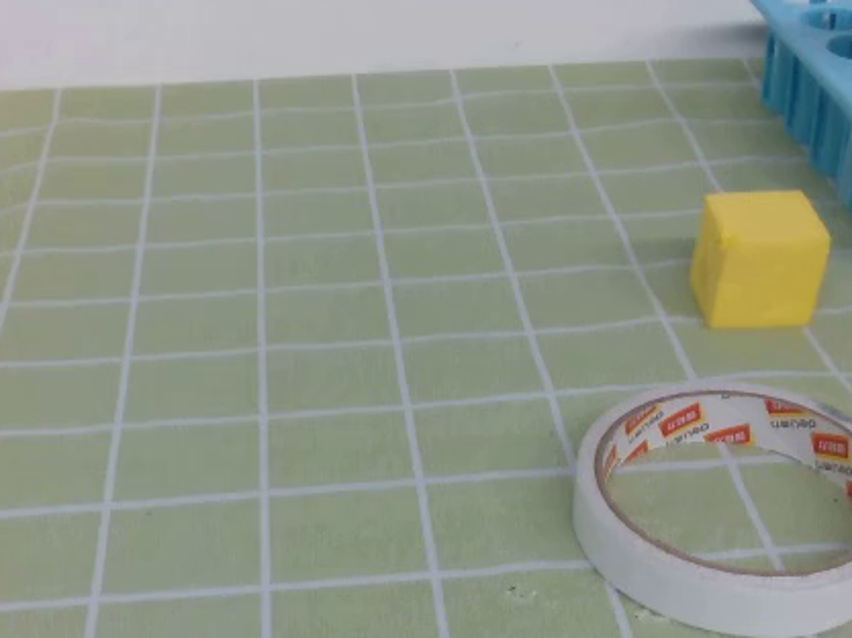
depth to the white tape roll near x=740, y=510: 0.381 meters.
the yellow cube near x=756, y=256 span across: 0.049 meters.
